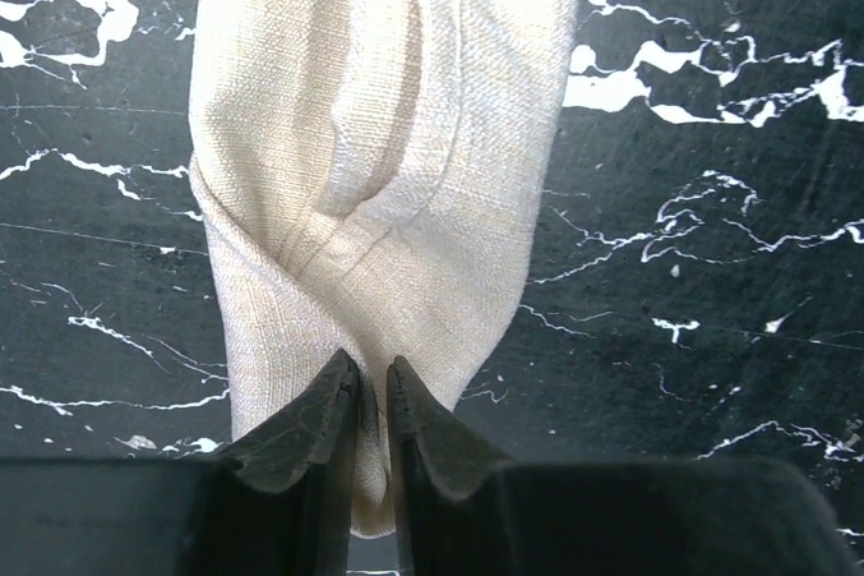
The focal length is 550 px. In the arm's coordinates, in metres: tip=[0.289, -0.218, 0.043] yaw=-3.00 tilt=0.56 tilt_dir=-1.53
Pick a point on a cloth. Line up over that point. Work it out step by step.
Cloth: at (375, 90)
Spot straight below the gripper: (370, 359)
Offset right in the picture ≈ 0.002 m
Offset up in the picture ≈ 0.069 m
Picture right, in the arm's axes = (cos(yaw), sin(yaw)) = (cos(-3.00), sin(-3.00)) = (-0.990, -0.141)
Picture up, in the arm's axes = (-sin(yaw), cos(yaw)) = (0.141, -0.990)
Move = offset right × picture right + offset up × picture up = 0.002 × (-0.990, -0.141) + 0.069 × (0.141, -0.990) = (0.008, -0.069) m
New position = tip + move = (0.289, -0.218) + (0.008, -0.069) = (0.297, -0.287) m
Length of the move = √(0.008² + (-0.069)²) = 0.069 m
Lined up before the move (within 0.02 m)? 0.069 ≥ 0.02, so no
